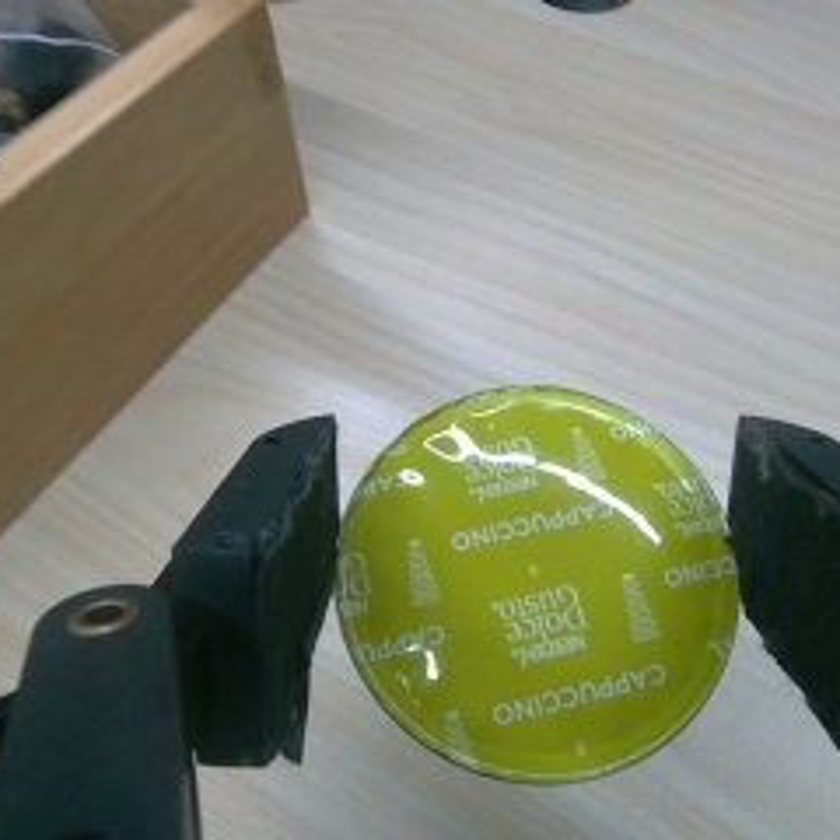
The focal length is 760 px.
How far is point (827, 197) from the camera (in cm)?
26.5
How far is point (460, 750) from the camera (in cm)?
7.6
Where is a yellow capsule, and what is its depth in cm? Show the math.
Position in the image: (537, 586)
Edges: (397, 444), (679, 726)
Apparent span = √((679 - 397)² + (726 - 444)²) = 399 px
Physical span ≈ 4.3 cm
Distance = focal length × physical span / apparent span = 760 × 4.3 / 399 = 8.2 cm
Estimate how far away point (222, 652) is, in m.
0.068
